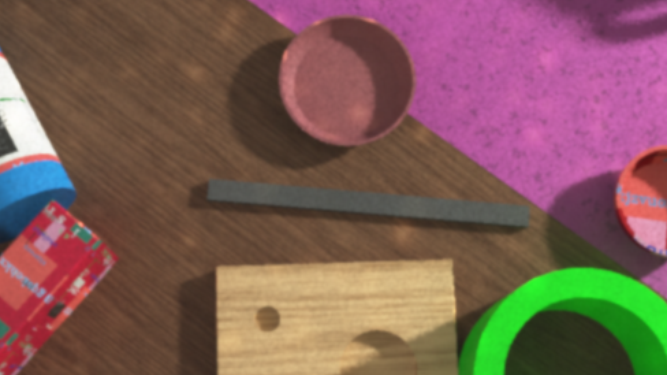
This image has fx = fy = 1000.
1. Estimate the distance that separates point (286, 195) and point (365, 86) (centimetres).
7.0
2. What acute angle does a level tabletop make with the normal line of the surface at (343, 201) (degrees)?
90
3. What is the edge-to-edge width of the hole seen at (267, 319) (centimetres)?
1.3
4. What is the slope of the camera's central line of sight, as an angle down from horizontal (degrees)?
76
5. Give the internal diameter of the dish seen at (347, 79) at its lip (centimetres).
6.6
